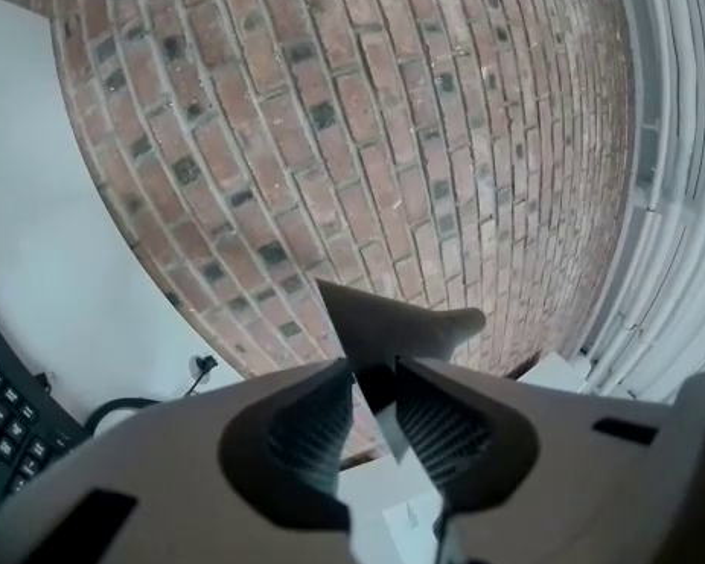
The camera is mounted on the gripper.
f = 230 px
Q1. between point 515,208 and point 500,80 which is further from camera
A1. point 515,208

Q2. How much distance separates the camera from point 402,174? I need it in millimeters. Just the number.
A2. 384

Q3. Range to point 574,282? I need it in millimeters. Just the number.
A3. 828

Q4. Please identify which of point 541,139 and point 276,76 is nearest the camera.
A4. point 276,76

Q5. What distance separates point 337,351 from the camera? I need it in millimeters. Just the number.
A5. 585

Q6. How far apart are point 500,80 and point 276,76 in real space, point to point? I need it in millimeters. Just the number.
A6. 438

